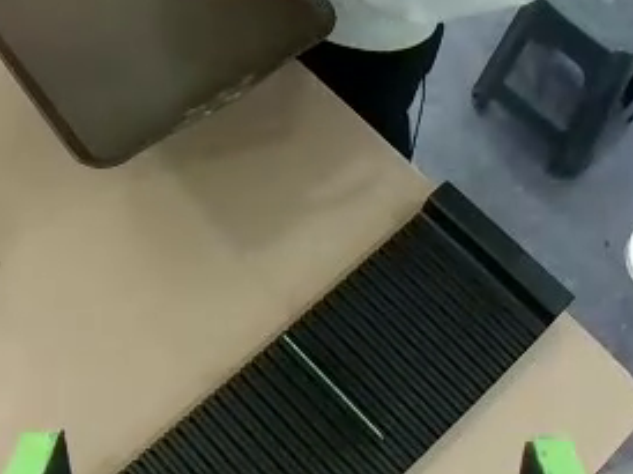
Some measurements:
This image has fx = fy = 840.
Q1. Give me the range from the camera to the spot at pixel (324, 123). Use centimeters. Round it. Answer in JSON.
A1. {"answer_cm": 91}

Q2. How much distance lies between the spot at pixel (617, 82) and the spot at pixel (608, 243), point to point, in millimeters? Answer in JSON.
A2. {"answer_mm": 408}

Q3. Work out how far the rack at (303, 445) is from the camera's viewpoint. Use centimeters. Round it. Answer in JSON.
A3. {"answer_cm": 75}

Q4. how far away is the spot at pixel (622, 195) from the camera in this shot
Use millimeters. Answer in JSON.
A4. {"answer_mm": 1914}

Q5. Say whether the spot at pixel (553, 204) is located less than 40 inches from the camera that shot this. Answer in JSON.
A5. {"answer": false}

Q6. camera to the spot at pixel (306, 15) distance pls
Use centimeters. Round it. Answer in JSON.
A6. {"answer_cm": 78}

